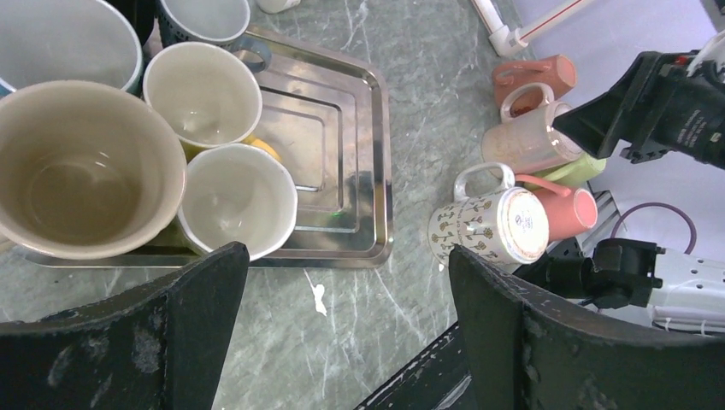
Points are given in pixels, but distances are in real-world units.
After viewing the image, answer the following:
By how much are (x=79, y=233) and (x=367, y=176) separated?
0.939 feet

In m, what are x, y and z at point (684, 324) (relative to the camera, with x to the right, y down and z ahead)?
(0.558, 0.202, 0.631)

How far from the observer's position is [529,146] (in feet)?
1.650

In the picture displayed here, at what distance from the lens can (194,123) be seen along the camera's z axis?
0.353 meters

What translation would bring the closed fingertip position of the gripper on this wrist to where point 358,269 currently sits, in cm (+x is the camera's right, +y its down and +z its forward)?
(0.3, 5.3, 27.2)

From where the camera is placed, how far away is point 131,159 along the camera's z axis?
0.874 ft

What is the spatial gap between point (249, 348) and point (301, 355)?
5.4cm

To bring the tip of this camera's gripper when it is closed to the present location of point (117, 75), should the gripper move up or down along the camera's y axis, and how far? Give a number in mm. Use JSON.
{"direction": "up", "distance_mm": 111}

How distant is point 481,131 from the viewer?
0.578m

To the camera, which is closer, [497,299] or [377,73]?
[497,299]

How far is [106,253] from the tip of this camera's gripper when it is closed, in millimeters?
132

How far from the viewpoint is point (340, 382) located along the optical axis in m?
0.387

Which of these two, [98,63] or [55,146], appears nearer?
[55,146]

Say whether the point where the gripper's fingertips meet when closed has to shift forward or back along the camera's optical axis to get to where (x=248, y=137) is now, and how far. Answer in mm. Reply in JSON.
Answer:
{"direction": "forward", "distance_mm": 136}

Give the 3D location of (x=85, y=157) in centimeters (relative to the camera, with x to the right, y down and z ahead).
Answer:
(-21.2, -3.8, 28.0)

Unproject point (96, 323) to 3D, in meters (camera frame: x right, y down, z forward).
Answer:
(-0.050, 0.022, 0.069)

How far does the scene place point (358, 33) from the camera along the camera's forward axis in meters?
0.485

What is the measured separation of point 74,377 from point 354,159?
395mm

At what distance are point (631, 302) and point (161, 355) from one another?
0.560 m

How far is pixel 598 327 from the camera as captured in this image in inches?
2.68

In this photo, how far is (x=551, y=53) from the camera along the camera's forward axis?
0.728 meters

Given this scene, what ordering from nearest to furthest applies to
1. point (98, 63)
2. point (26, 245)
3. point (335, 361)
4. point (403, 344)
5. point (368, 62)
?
point (26, 245)
point (98, 63)
point (335, 361)
point (403, 344)
point (368, 62)

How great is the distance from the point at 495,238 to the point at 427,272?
0.109 m

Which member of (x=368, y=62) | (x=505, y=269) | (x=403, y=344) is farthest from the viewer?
(x=505, y=269)

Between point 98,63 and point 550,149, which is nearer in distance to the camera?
point 98,63

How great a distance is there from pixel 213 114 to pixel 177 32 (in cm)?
8.3

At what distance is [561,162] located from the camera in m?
0.508
